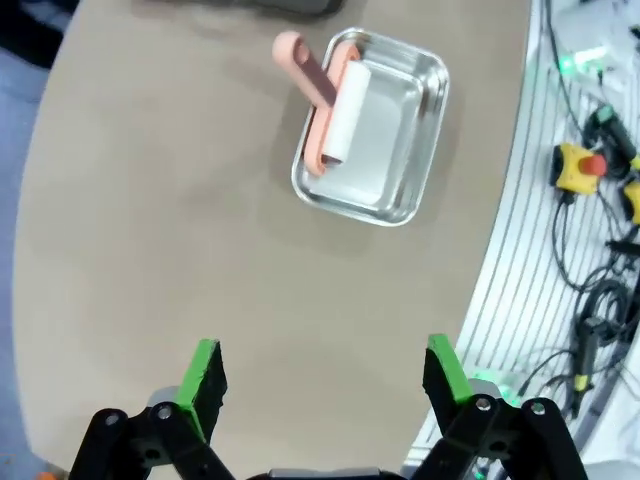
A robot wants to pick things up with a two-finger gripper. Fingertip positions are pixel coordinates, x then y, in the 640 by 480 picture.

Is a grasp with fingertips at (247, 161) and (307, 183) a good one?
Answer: No

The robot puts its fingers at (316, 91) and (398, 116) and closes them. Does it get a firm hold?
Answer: No

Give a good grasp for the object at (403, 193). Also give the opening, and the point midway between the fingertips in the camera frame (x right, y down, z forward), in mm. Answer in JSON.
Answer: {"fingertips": [[268, 62], [383, 97]], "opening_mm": 90, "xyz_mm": [5, -124, 251]}

